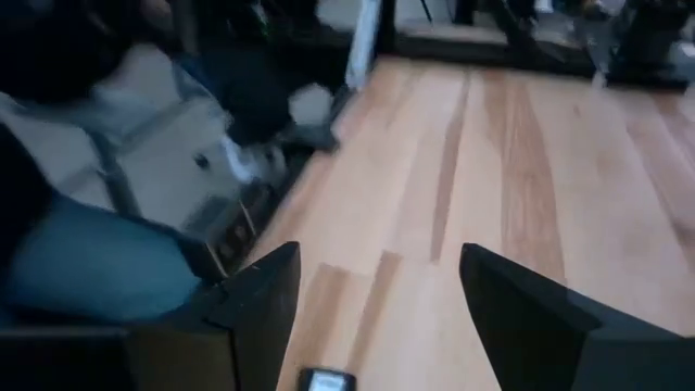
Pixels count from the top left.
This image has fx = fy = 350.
> Along the approach direction, how far is the brown strip at (387, 269) past the fingertips (cm)? Leave out the unit.
14
> Before grasping the brown strip at (387, 269), does the gripper need to go left?
No.
> In the wrist-mounted camera's frame, is an up or a down shift needed to point at the brown strip at (387, 269)?
down
